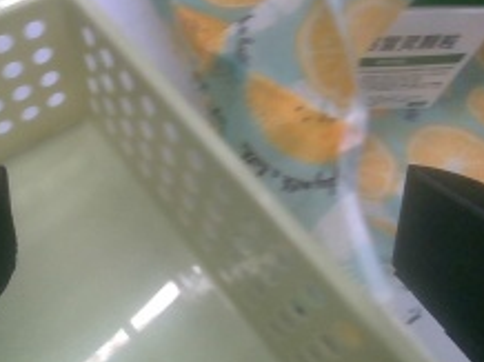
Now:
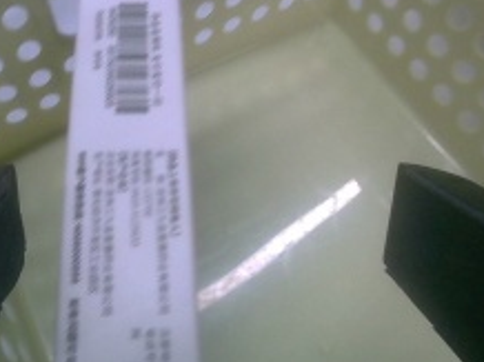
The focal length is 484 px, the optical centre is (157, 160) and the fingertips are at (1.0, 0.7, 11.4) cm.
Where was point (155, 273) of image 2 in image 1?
out of view
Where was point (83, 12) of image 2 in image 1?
out of view
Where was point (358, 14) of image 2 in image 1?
[100, 117]
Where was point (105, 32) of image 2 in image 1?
out of view
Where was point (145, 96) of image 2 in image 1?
out of view
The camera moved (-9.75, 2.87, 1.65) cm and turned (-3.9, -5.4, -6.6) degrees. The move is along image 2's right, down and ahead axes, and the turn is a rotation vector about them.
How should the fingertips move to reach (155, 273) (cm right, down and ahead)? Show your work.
Same point in image 1: out of view, so can't triangulate
Estimated depth ≈ 9.9 cm
Right of the camera = (x - centre x) * depth / focal length = (155 - 157) * 9.9 / 484 = 0.0 cm
Down from the camera = (y - centre y) * depth / focal length = (273 - 160) * 9.9 / 484 = 2.3 cm
Offset = (right, down, depth) - fingertips = (0.0, 2.3, 9.9) - (1.0, 0.7, 11.4) = (-1.0, 1.6, -1.5) cm
Between the fingers? maybe
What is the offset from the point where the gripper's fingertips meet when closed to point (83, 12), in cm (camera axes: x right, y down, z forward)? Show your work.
Same point in image 1: out of view, so can't triangulate
Estimated depth ≈ 13.2 cm
Right of the camera = (x - centre x) * depth / focal length = (83 - 157) * 13.2 / 484 = -2.0 cm
Down from the camera = (y - centre y) * depth / focal length = (12 - 160) * 13.2 / 484 = -4.0 cm
Offset = (right, down, depth) - fingertips = (-2.0, -4.0, 13.2) - (1.0, 0.7, 11.4) = (-3.0, -4.7, 1.8) cm
Between the fingers? no
